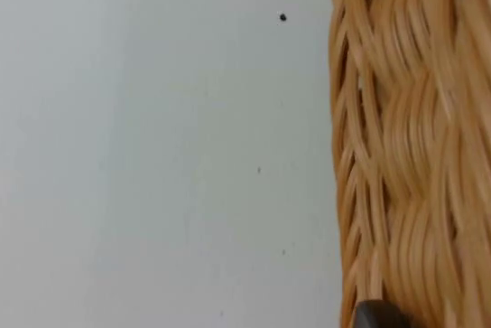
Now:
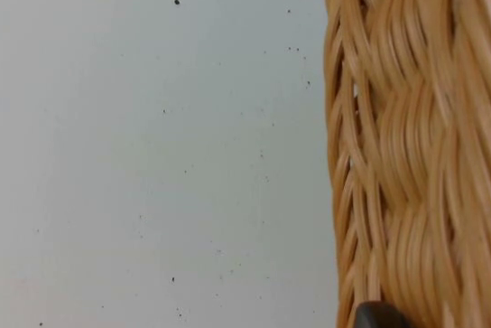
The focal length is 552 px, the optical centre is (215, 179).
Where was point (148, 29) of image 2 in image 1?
[241, 50]
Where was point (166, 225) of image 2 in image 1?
out of view
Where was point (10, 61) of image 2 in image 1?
[54, 97]
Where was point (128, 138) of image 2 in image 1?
[206, 206]
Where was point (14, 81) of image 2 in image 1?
[59, 125]
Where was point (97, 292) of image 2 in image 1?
out of view
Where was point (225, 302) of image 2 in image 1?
out of view
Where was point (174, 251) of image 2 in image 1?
out of view
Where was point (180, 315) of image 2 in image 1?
out of view
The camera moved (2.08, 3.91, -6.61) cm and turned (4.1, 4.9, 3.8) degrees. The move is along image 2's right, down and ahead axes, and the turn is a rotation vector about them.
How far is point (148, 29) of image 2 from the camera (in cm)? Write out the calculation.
In image 1: (241, 50)
Lens distortion: small
Corrected for the turn = (241, 50) rotated by (-4.1, -4.9, -3.8) degrees = (187, 91)
Shift in y = 91 − 29 = 62 px
Pixels from centre = 91 − 179 = -88 px
Depth = (focal length × move down − pixels from centre × move ahead) / shift = (552 × 3.91 − (-88) × (-6.61)) / 62 = (2158.32 − 581.68) / 62 = 1576.64 / 62 = 25.4 cm
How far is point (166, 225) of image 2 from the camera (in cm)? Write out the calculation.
In image 1: out of view, so can't triangulate
Estimated depth ≈ 23.5 cm
